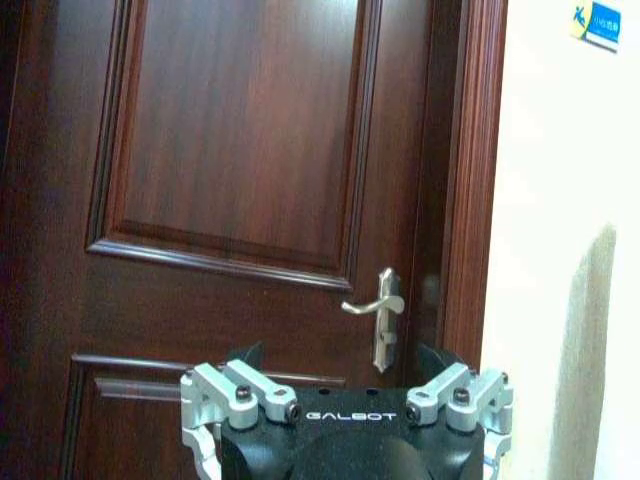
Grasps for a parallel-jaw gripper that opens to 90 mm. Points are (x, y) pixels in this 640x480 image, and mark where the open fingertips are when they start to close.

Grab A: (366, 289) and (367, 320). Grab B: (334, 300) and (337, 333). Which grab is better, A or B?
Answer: A

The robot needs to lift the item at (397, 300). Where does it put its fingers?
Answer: [[367, 291], [367, 318]]

